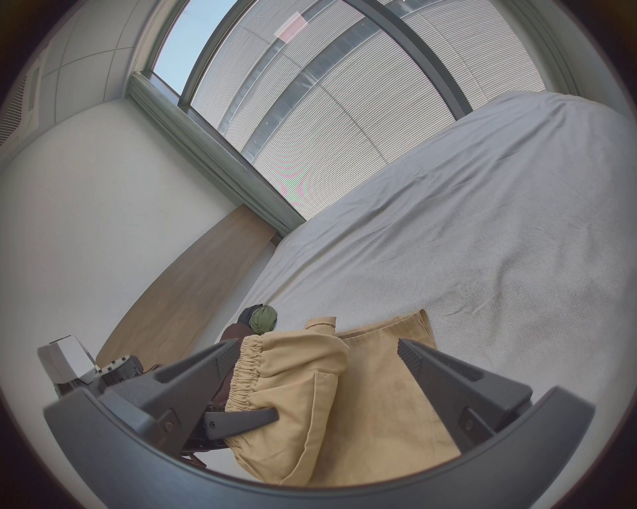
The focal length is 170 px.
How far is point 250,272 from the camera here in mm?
1207

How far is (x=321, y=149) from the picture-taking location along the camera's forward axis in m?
1.078

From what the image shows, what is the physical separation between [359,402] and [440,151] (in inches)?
31.26

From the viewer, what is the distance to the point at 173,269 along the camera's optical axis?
826 millimetres

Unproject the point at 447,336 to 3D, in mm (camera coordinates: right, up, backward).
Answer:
(156, -98, -165)

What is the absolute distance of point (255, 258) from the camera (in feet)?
4.115

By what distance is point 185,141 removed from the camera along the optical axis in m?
1.036

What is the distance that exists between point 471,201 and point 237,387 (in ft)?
1.545

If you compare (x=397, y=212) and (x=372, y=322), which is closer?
(x=372, y=322)

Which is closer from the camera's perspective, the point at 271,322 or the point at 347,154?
the point at 271,322

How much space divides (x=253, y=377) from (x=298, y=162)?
130.8cm

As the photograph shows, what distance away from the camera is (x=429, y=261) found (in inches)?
10.46

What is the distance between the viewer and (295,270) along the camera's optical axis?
658mm

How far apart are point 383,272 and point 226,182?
139.7cm

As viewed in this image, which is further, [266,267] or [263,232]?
[263,232]

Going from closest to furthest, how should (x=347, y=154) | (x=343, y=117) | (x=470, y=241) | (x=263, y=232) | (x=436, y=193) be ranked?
(x=470, y=241), (x=436, y=193), (x=343, y=117), (x=347, y=154), (x=263, y=232)

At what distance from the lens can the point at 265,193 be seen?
1.267 meters

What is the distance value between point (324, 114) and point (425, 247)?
1.101 meters

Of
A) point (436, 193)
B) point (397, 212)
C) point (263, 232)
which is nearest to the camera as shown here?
point (436, 193)

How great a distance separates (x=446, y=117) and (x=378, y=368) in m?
1.319

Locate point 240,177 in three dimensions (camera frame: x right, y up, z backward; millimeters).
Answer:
(-596, 592, -1186)

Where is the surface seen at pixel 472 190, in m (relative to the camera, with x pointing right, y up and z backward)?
(0.330, 0.137, -0.279)

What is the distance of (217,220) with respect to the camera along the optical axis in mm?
1222
